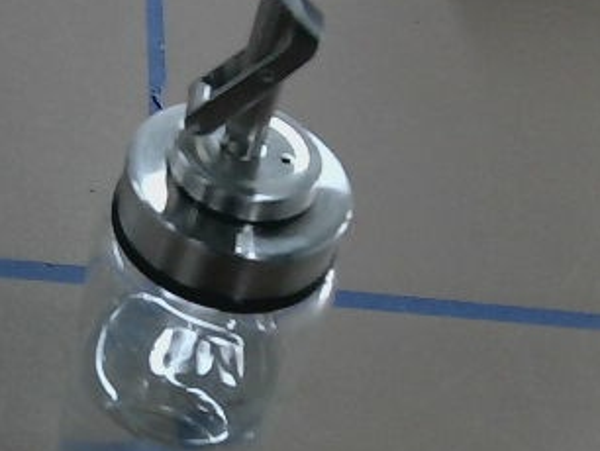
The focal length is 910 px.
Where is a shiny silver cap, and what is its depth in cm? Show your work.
Location: (230, 210)
Edges: (189, 104), (348, 222)
Apparent span = √((348 - 189)² + (222 - 104)²) = 198 px
Physical span ≈ 4.3 cm
Depth = focal length × physical span / apparent span = 910 × 4.3 / 198 = 19.8 cm
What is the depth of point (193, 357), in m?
0.210
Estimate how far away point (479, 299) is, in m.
0.434
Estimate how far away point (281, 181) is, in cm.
18.9
